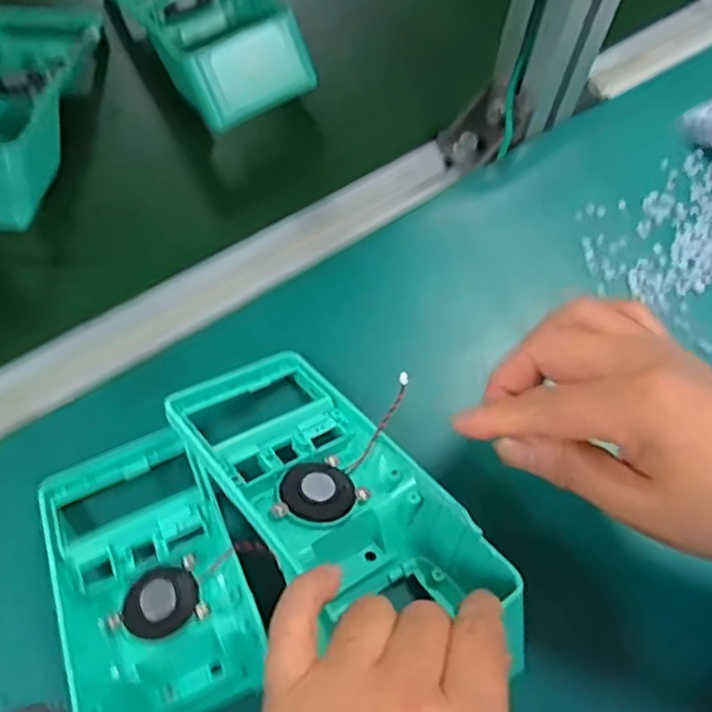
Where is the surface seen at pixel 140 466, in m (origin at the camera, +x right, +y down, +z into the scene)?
(-0.107, 0.055, 0.344)

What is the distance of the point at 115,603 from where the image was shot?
1.044ft

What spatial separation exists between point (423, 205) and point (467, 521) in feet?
0.72

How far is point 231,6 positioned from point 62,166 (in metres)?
0.16

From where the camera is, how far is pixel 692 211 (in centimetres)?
43.0

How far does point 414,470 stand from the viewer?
1.062 feet

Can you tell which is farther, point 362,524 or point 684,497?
point 362,524

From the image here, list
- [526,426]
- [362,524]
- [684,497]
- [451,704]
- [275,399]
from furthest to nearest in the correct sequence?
1. [275,399]
2. [362,524]
3. [526,426]
4. [684,497]
5. [451,704]

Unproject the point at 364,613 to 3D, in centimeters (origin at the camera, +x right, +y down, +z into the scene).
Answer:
(0.3, 9.2, 25.0)

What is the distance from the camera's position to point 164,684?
30.9cm

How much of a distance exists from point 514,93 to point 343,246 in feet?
0.46

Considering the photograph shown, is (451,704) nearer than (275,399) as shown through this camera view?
Yes

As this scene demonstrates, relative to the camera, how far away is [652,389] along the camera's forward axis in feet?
0.80

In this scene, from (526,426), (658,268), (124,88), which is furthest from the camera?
(124,88)

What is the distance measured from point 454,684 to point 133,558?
17.0 cm

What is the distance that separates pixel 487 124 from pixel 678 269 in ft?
0.48

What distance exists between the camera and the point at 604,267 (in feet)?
1.36

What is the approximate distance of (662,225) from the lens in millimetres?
424

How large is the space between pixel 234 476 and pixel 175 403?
5.1 cm

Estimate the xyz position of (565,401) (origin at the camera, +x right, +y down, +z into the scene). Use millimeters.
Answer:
(79, 17, 264)

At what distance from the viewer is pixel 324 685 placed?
221 millimetres

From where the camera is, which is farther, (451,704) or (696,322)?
(696,322)

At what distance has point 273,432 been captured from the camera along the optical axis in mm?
335
